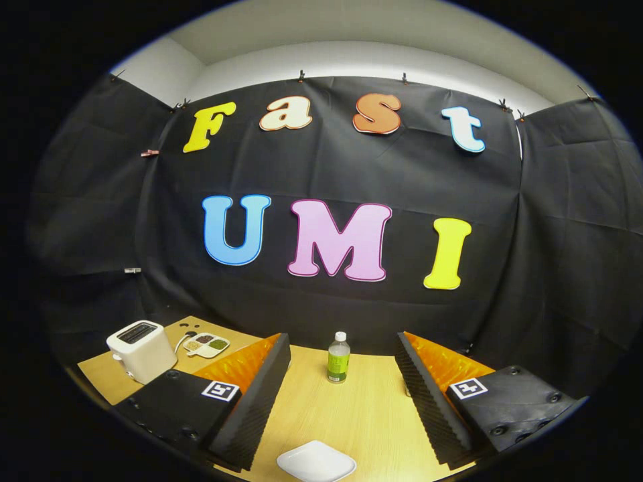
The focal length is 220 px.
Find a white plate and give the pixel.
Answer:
(315, 462)

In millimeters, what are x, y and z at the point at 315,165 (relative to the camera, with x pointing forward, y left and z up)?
(780, 27, 327)

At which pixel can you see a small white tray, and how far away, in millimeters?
(206, 345), 672 millimeters

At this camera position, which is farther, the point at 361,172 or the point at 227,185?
the point at 227,185

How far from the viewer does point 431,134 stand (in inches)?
27.28

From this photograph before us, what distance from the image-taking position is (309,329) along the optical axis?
2.669 ft

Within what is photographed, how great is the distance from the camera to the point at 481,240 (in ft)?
2.240

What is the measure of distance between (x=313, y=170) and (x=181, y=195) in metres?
0.680

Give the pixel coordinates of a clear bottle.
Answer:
(338,358)

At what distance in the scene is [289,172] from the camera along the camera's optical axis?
2.624ft

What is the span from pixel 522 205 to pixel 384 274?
0.711m

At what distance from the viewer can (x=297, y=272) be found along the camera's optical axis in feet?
2.655

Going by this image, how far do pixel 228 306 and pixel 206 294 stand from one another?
136 mm

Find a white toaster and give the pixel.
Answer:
(140,349)

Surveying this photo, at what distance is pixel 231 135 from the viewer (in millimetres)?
846

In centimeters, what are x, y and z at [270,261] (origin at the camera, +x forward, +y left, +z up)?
(82.8, 19.9, -8.8)

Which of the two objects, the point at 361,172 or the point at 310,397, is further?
the point at 361,172

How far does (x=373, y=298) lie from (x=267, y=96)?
1141 mm

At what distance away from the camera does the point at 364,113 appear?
2.421 feet

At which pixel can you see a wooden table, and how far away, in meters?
(373, 408), 0.409 meters

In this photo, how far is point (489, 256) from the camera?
26.75 inches

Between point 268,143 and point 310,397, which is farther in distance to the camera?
point 268,143
